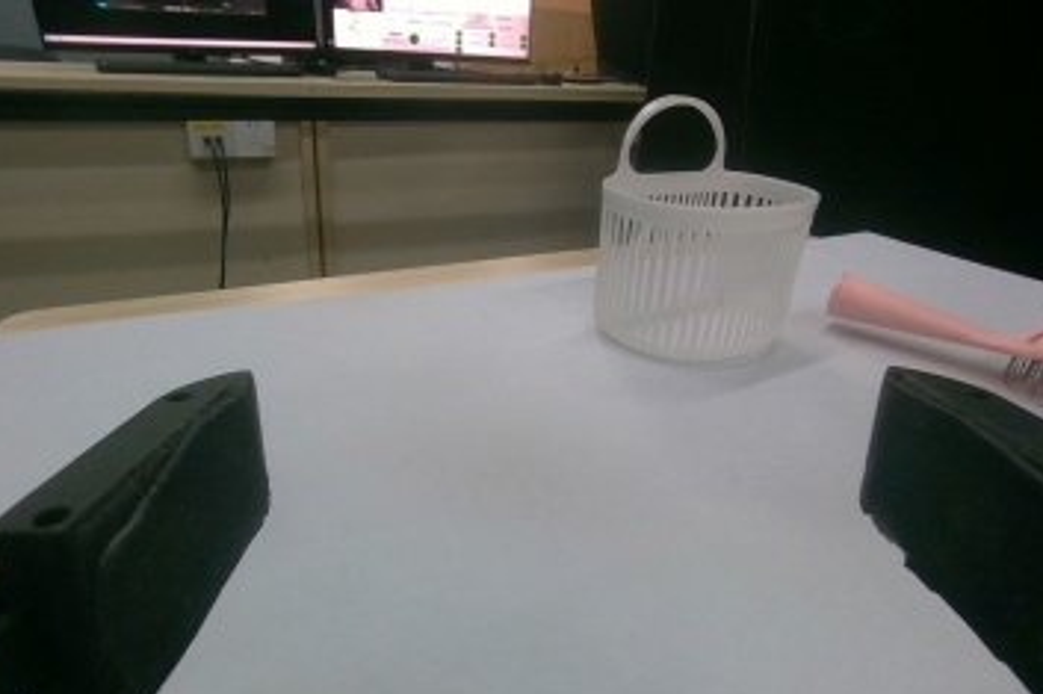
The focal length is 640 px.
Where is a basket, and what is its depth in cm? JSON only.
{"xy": [701, 228], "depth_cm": 33.7}
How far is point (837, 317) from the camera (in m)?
0.431
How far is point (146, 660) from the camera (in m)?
0.064
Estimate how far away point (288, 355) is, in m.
0.359
